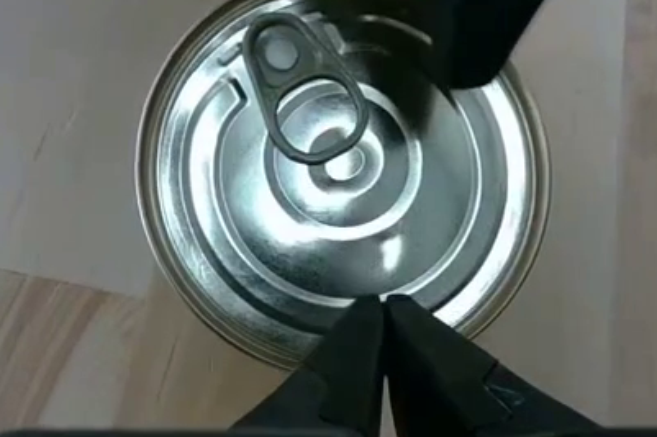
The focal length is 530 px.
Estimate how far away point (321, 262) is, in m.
0.108
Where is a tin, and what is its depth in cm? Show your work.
Location: (285, 231)
Edge pixels: (139, 196), (541, 127)
Apparent size = sqrt((541 - 139)^2 + (196 - 127)^2) = 408 px
Physical size ≈ 8.3 cm
Depth = focal length * physical size / apparent size = 530 * 8.3 / 408 = 10.8 cm
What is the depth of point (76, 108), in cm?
15.2
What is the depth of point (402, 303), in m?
0.100
